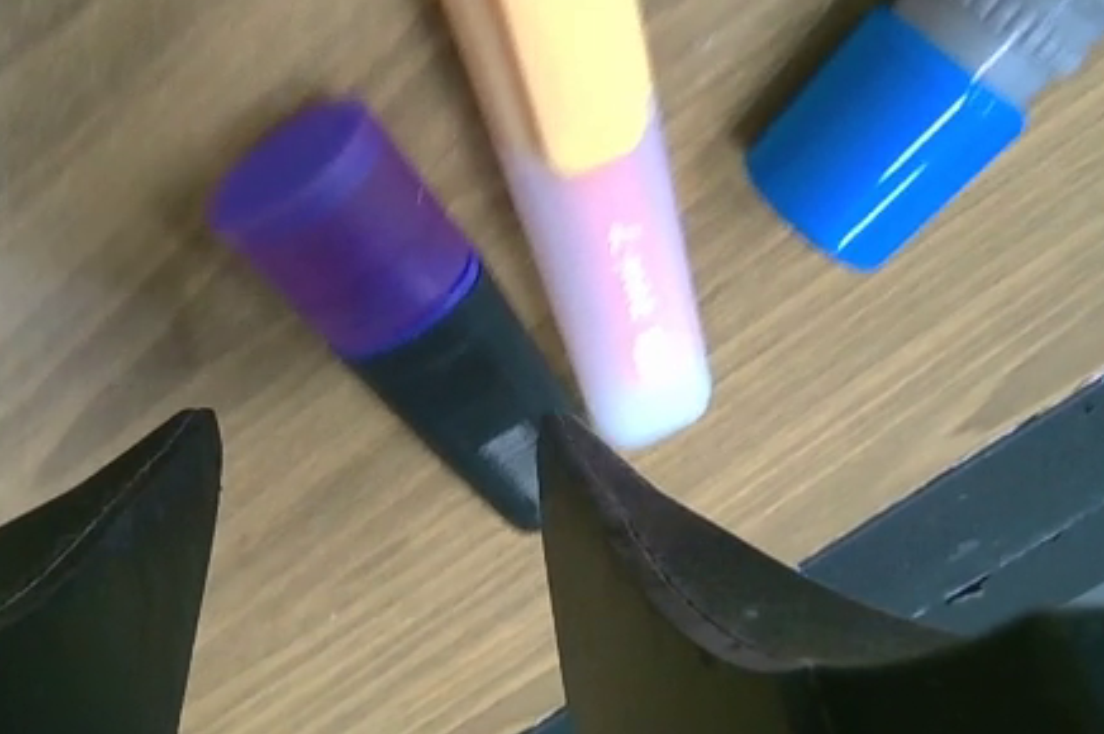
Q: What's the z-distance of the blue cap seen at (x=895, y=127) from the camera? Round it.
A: approx. 14 cm
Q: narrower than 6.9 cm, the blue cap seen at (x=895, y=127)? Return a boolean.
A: true
